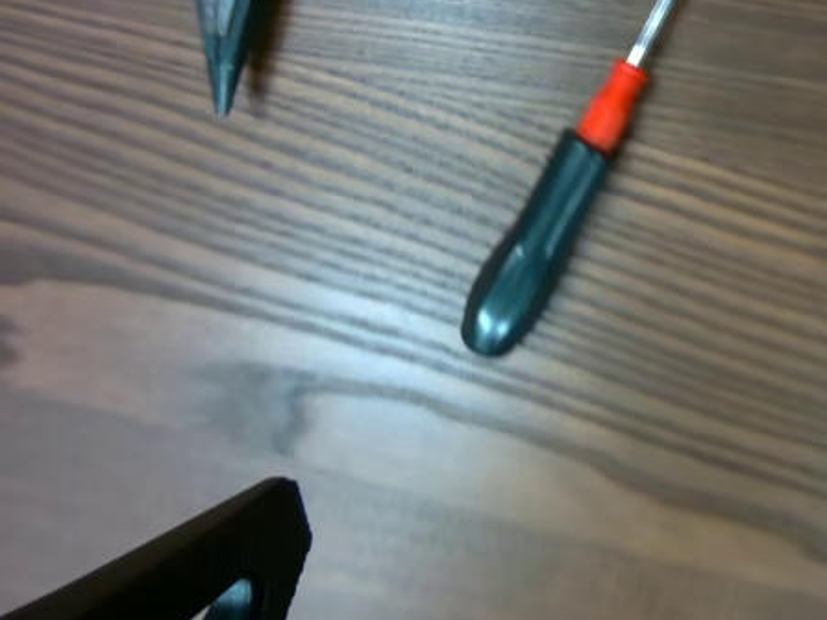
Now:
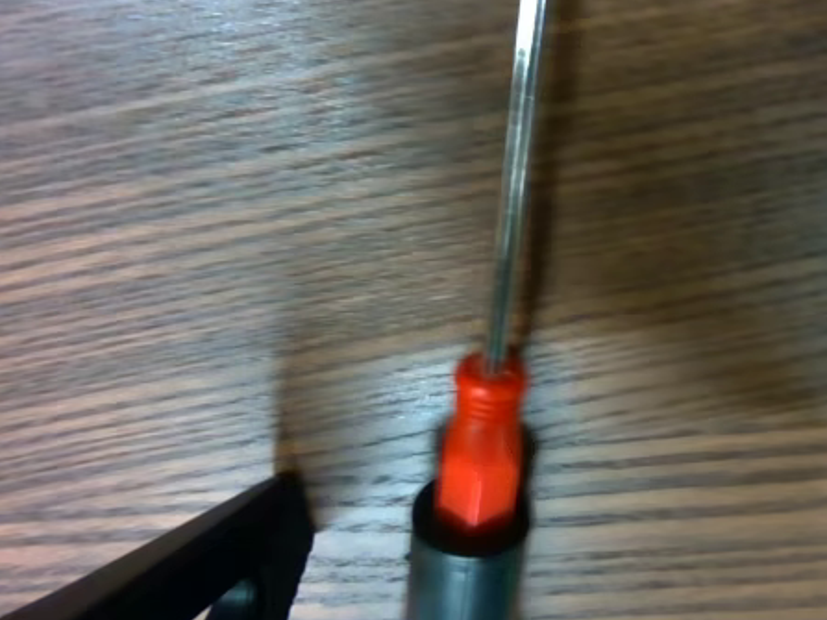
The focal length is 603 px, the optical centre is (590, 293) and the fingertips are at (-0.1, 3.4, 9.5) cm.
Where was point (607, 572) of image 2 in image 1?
[633, 238]
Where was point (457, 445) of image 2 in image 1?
[607, 92]
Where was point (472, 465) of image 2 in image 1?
[609, 107]
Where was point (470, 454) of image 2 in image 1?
[611, 100]
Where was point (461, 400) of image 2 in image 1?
[618, 70]
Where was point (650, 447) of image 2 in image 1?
[689, 162]
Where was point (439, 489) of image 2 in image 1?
[585, 118]
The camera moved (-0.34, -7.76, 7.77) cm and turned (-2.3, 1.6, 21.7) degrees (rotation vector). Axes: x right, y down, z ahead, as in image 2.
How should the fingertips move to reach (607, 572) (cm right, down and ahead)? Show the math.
Match in image 1: (633, 238)
Lens distortion: small
Without the rotation = (633, 238) rotated by (2.3, -1.6, -21.7) degrees = (589, 205)
Disparity in y = 205 − 572 = -367 px
Pixels from centre = 205 − 293 = -88 px
Depth = (focal length × move down − pixels from centre × move ahead) ÷ disparity = (603 × (-7.76) − (-88) × 7.77) ÷ (-367) = (-4679.28 − (-683.76)) ÷ (-367) = -3995.52 ÷ (-367) = 10.9 cm
Right of the camera = (x − centre x) × depth ÷ focal length = (607 − 590) × 10.9 ÷ 603 = 0.3 cm
Down from the camera = (y − centre y) × depth ÷ focal length = (572 − 293) × 10.9 ÷ 603 = 5.0 cm
Offset = (right, down, depth) − fingertips = (0.3, 5.0, 10.9) − (-0.1, 3.4, 9.5) = (0.4, 1.6, 1.4) cm
Is that point where the fingertips would close? no
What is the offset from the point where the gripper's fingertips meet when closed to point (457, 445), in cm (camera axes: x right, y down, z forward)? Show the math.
Match in image 1: (607, 92)
Lens distortion: small
Without the rotation = (607, 92) rotated by (2.3, -1.6, -21.7) degrees = (509, 76)
Disparity in y = 76 − 445 = -369 px
Pixels from centre = 76 − 293 = -217 px
Depth = (focal length × move down − pixels from centre × move ahead) ÷ disparity = (603 × (-7.76) − (-217) × 7.77) ÷ (-369) = (-4679.28 − (-1686.09)) ÷ (-369) = -2993.19 ÷ (-369) = 8.1 cm
Right of the camera = (x − centre x) × depth ÷ focal length = (457 − 590) × 8.1 ÷ 603 = -1.8 cm
Down from the camera = (y − centre y) × depth ÷ focal length = (445 − 293) × 8.1 ÷ 603 = 2.0 cm
Offset = (right, down, depth) − fingertips = (-1.8, 2.0, 8.1) − (-0.1, 3.4, 9.5) = (-1.7, -1.4, -1.4) cm
Is that point where the fingertips would close? no
